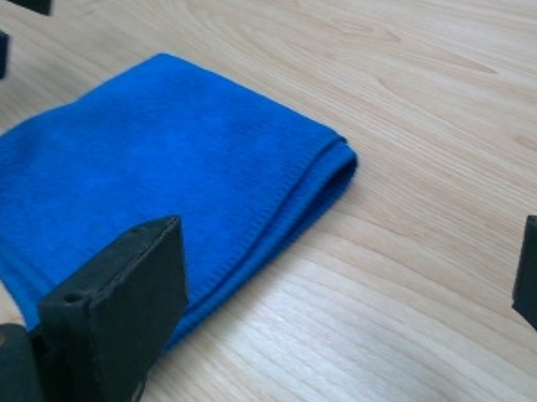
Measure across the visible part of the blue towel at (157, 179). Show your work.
True span ≈ 14.1 cm
Opposite edges: (9, 289), (265, 99)
Span in pixels = √((265 - 9)² + (289 - 99)²) = 319 px
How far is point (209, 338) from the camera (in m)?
0.151
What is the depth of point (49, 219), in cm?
16.9
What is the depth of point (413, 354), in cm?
14.3
